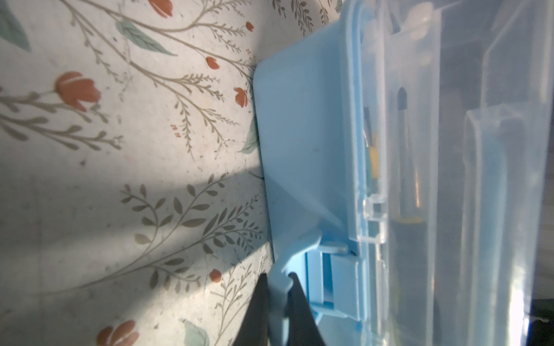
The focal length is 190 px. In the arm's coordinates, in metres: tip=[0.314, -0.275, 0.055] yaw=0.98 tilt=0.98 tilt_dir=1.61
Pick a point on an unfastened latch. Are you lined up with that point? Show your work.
Unfastened latch: at (300, 250)
Going straight down, the gripper lands at: (224, 263)
Offset right in the image ≈ 0.011 m
Offset up in the image ≈ 0.014 m
Image right, in the arm's axes = (cos(yaw), sin(yaw)) = (cos(0.98), sin(0.98)) = (0.557, 0.830)
Image up, in the arm's axes = (-sin(yaw), cos(yaw)) = (-0.830, 0.557)
Move = offset right · image right + offset up · image up = 0.011 · (0.557, 0.830) + 0.014 · (-0.830, 0.557) = (-0.005, 0.017) m
New position = tip + move = (0.314, -0.275) + (-0.005, 0.017) = (0.309, -0.258) m
Length of the move = √((-0.005)² + 0.017²) = 0.018 m
Lined up (within 0.02 m)? 0.018 < 0.02, so yes
